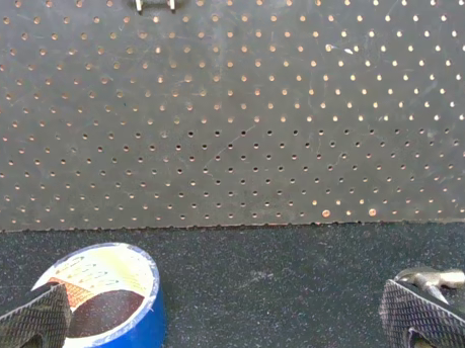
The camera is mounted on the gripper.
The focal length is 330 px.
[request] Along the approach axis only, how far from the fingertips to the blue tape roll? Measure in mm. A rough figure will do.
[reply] approx. 62 millimeters
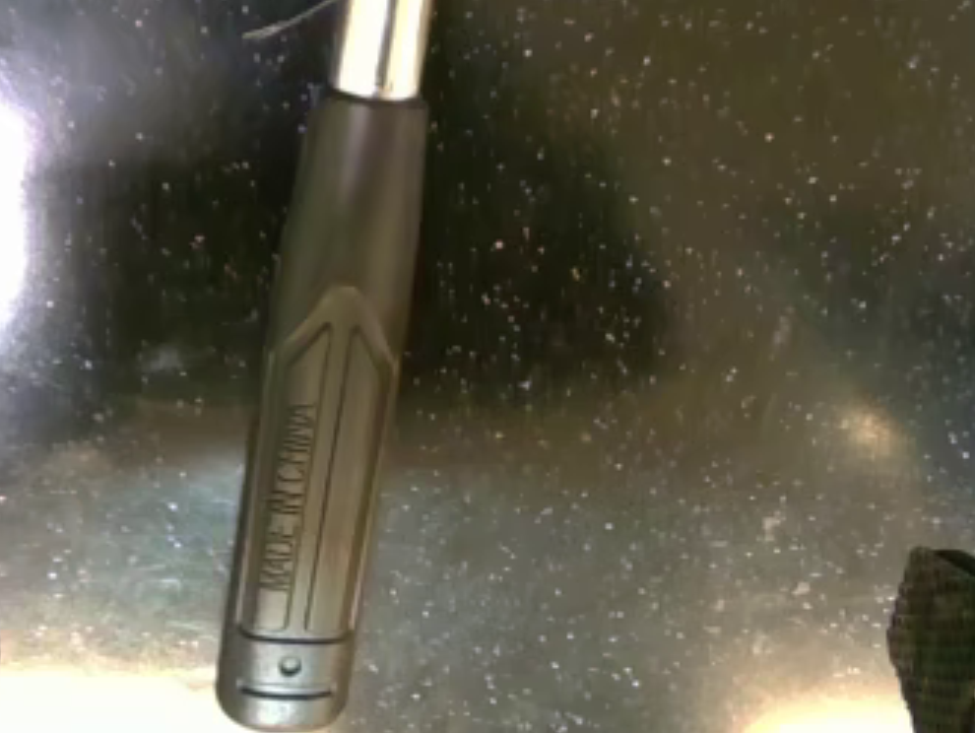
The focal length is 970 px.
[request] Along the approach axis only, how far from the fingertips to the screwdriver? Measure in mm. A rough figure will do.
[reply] approx. 19 millimeters
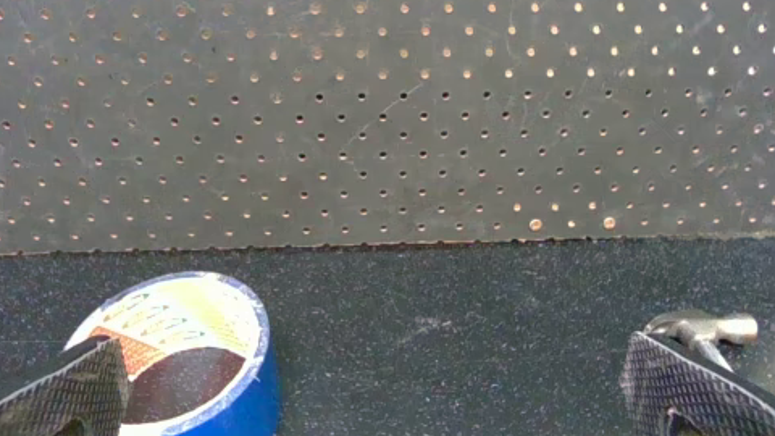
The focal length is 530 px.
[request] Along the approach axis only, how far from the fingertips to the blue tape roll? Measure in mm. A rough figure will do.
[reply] approx. 62 millimeters
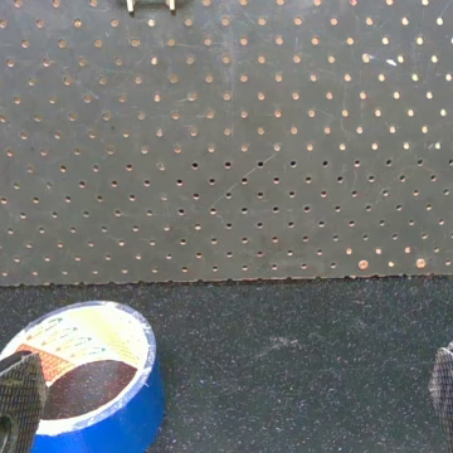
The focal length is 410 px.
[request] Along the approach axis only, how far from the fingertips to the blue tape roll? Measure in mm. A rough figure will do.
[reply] approx. 62 millimeters
